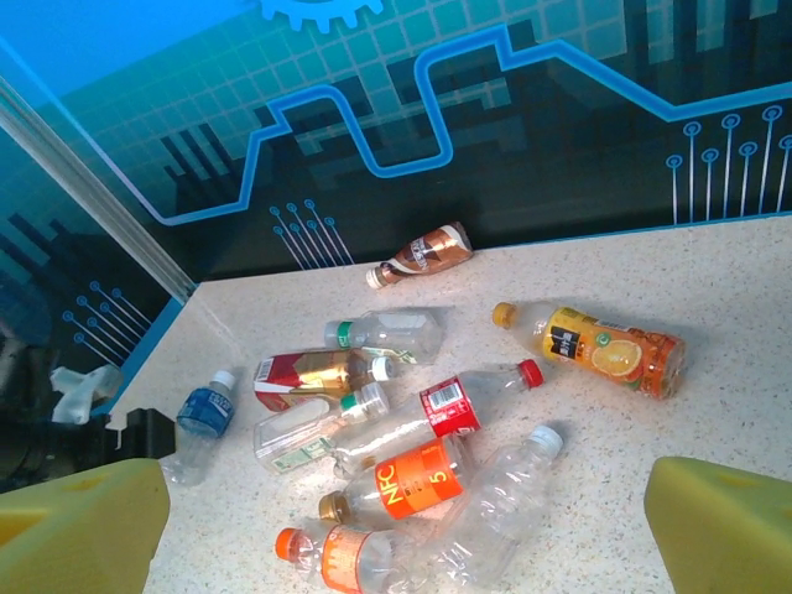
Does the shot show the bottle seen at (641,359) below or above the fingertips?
Above.
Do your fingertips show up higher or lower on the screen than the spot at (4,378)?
Lower.
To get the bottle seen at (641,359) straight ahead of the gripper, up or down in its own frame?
Down.
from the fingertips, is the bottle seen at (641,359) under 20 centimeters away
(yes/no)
No.
